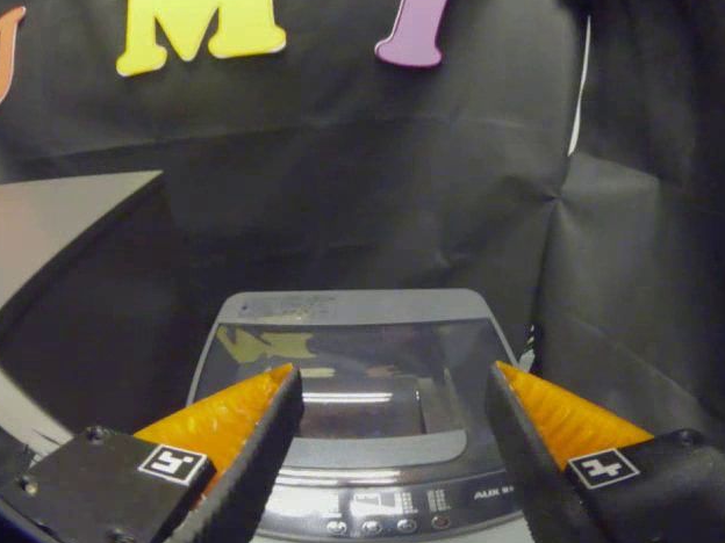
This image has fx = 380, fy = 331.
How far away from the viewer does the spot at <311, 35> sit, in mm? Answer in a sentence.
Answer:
The z-distance from the camera to the spot at <311, 35> is 560 millimeters.
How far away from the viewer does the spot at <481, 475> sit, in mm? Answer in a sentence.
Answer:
The z-distance from the camera to the spot at <481, 475> is 289 millimeters.
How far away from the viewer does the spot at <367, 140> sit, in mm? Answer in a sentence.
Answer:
The z-distance from the camera to the spot at <367, 140> is 730 millimeters.
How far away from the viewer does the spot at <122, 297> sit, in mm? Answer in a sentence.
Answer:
The z-distance from the camera to the spot at <122, 297> is 340 millimeters.
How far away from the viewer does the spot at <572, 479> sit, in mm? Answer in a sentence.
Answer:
The z-distance from the camera to the spot at <572, 479> is 68 millimeters.
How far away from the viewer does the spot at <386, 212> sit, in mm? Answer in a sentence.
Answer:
The z-distance from the camera to the spot at <386, 212> is 849 millimeters.
